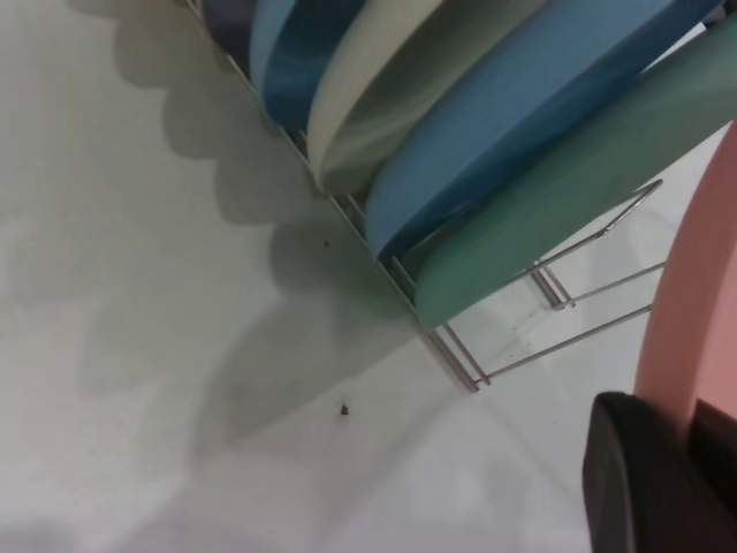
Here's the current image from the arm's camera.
Operator: Are the camera and pixel x=632, y=461 less than 8 inches apart? Return a boolean.
Robot: True
Operator: Are the camera and pixel x=230, y=309 less than 20 inches apart? Return a boolean.
Robot: True
Operator: Are the camera and pixel x=411, y=406 less than 8.8 inches apart? Return a boolean.
Robot: False
